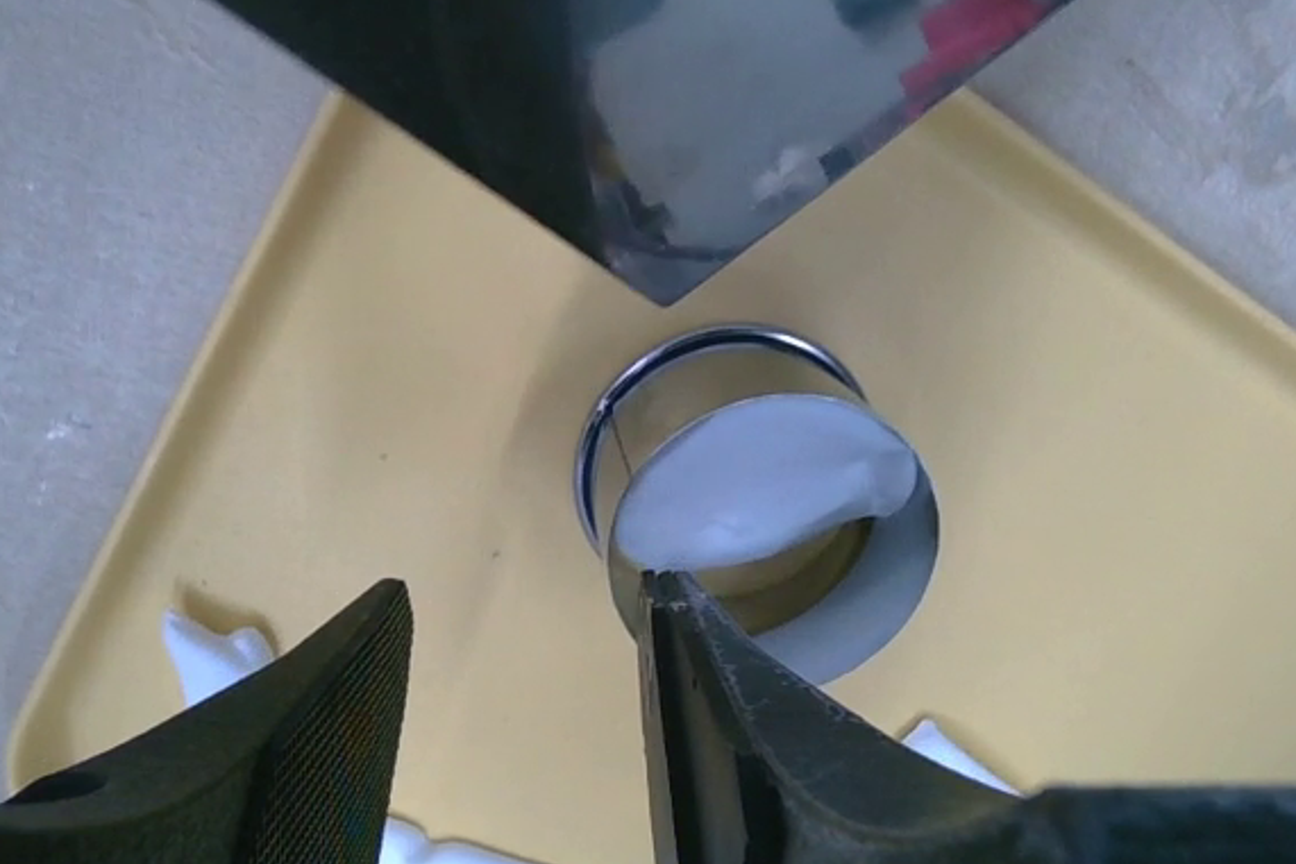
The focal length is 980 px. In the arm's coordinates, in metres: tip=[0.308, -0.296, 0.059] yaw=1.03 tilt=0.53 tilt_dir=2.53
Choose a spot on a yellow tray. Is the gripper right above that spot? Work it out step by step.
Yellow tray: at (1233, 599)
Going straight down, the gripper lands at: (536, 480)
Error right in the image: about 0.155 m
Error up in the image: about -0.032 m
Image right, in the arm's axes = (cos(yaw), sin(yaw)) = (cos(1.03), sin(1.03)) = (0.515, 0.857)
Image up, in the arm's axes = (-sin(yaw), cos(yaw)) = (-0.857, 0.515)
Move = error right * image right + error up * image up = 0.155 * (0.515, 0.857) + (-0.032) * (-0.857, 0.515) = (0.107, 0.116) m
New position = tip + move = (0.308, -0.296) + (0.107, 0.116) = (0.415, -0.180) m
Distance to move = sqrt(0.107^2 + 0.116^2) = 0.158 m
Lined up (within 0.02 m)? 0.158 >= 0.02, so no
